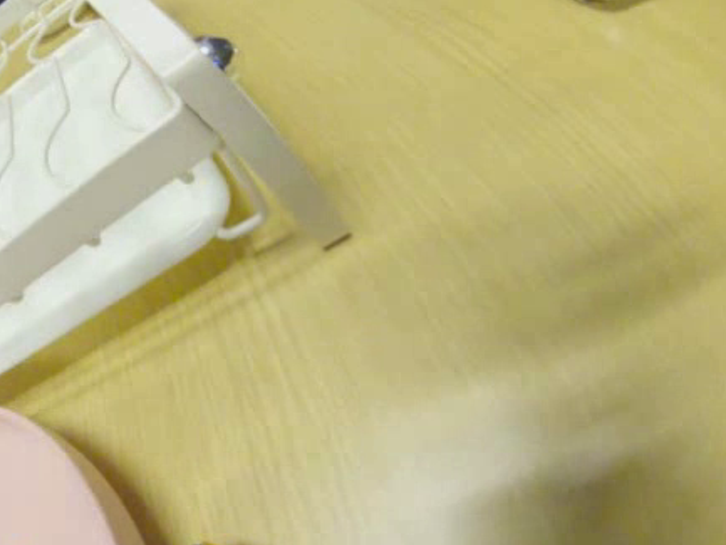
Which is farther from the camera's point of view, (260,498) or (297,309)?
(297,309)

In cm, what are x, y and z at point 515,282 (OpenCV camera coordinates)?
(4.8, 0.2, 16.1)

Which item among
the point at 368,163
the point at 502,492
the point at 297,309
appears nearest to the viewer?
the point at 502,492

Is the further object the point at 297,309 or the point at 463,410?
the point at 297,309

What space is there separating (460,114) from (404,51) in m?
0.058

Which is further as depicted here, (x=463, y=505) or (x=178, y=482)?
(x=178, y=482)

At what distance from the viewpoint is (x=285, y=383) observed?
16.6cm

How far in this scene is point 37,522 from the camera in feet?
0.503

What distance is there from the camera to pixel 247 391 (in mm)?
169

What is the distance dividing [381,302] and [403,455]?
54mm

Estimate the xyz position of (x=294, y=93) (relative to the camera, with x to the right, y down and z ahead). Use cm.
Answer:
(-2.5, -9.7, 24.5)

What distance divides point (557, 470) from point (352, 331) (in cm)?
8.0

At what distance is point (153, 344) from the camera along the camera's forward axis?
192 millimetres

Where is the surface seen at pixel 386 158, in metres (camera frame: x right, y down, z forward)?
(0.012, -0.049, 0.204)

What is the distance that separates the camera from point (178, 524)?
14.7cm

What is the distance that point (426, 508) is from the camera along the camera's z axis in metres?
0.132

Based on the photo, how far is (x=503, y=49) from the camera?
215mm

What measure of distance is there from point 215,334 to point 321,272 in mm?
45

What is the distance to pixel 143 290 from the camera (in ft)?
0.683

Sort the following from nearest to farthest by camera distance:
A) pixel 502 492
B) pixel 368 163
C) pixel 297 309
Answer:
pixel 502 492, pixel 297 309, pixel 368 163

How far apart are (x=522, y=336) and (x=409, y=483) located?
5.6 cm

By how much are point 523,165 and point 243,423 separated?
13.9 cm

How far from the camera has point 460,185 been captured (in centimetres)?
18.6
